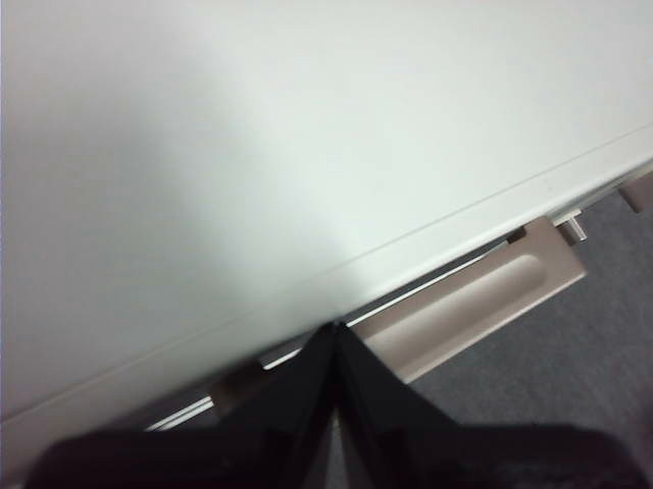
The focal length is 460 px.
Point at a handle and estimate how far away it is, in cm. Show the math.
Position in the image: (480, 300)
Opposite edges: (454, 274), (489, 334)
Size in pixels = sqrt((489 - 454)^2 + (334 - 274)^2) = 69 px
Actual size: about 2.3 cm
Depth = focal length * actual size / size in pixels = 460 * 2.3 / 69 = 15.3 cm
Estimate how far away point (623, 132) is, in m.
0.161
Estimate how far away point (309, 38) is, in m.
0.124
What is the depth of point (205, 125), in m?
0.114
